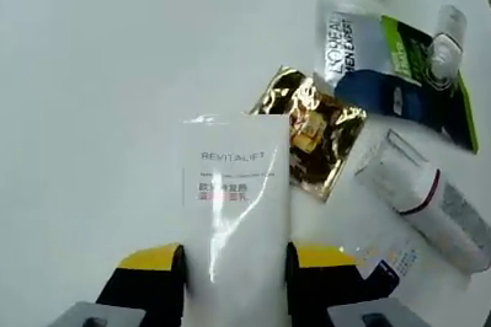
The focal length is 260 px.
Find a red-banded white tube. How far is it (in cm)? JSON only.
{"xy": [430, 202], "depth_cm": 10.2}
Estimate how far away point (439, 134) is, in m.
0.146
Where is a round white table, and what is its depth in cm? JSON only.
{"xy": [53, 79], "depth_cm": 17.1}
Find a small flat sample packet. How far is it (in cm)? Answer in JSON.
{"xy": [387, 256], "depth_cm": 11.6}
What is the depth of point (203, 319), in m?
0.100
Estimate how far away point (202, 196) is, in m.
0.127
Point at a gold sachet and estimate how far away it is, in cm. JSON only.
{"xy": [314, 127], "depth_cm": 14.8}
